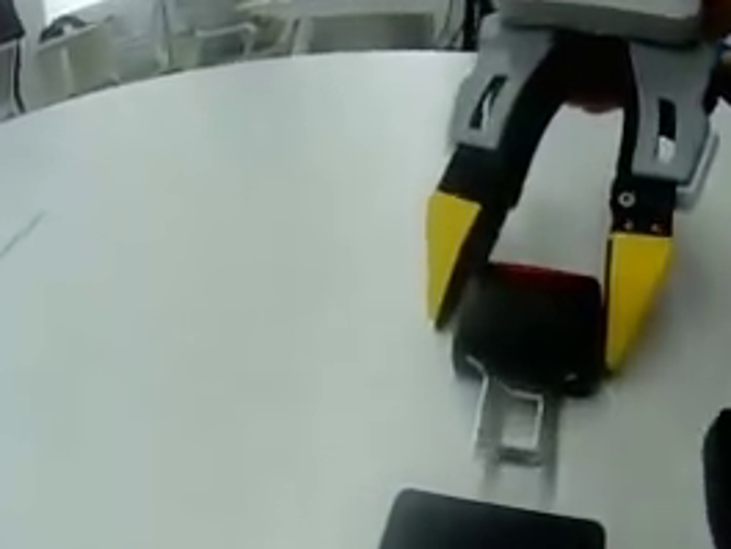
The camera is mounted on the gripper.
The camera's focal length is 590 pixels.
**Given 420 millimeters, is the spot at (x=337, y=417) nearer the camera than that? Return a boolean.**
True

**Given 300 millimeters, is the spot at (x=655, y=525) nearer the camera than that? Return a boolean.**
True

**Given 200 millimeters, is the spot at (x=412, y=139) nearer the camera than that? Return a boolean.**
False

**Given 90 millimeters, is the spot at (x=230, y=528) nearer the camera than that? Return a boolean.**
False

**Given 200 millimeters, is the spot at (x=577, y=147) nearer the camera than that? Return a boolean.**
False

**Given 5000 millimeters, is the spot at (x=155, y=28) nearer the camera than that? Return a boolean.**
True

